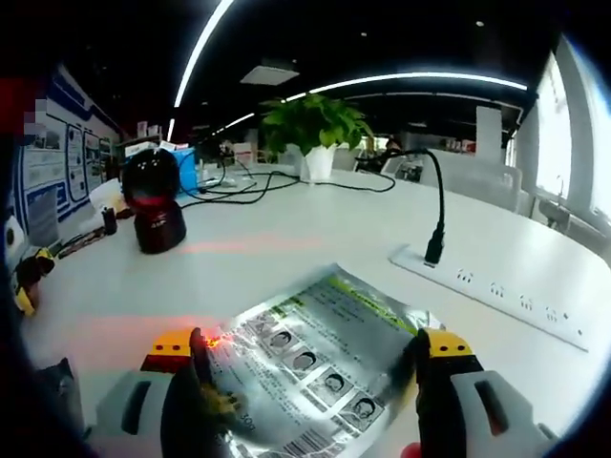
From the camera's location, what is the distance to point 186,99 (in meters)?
3.401

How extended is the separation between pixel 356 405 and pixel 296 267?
0.136 metres

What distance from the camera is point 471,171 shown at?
606 mm

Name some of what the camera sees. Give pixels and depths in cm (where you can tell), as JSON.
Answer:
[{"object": "silver sheet pouch", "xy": [315, 348], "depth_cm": 10.9}, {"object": "white table", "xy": [287, 258], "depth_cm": 20.8}, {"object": "black scanner", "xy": [153, 205], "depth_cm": 19.4}, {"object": "potted plant", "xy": [315, 123], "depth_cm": 53.3}, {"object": "white power strip", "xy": [496, 292]}]

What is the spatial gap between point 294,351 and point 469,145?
558.9 centimetres

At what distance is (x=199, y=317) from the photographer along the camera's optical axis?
0.410 ft

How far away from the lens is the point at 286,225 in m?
0.291

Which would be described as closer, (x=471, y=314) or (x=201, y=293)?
(x=471, y=314)

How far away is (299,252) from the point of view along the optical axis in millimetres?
219

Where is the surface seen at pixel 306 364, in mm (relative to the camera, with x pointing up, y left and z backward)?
(-73, 6, -97)

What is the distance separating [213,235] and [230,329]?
0.580ft

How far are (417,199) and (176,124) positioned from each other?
655.4 centimetres

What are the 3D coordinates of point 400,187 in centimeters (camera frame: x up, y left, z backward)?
(14.7, -25.3, -57.6)

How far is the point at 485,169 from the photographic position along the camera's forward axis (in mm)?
556

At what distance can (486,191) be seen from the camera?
560mm

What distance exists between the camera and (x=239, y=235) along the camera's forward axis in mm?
259

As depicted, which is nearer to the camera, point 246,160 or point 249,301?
point 249,301

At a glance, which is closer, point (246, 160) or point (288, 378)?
point (288, 378)
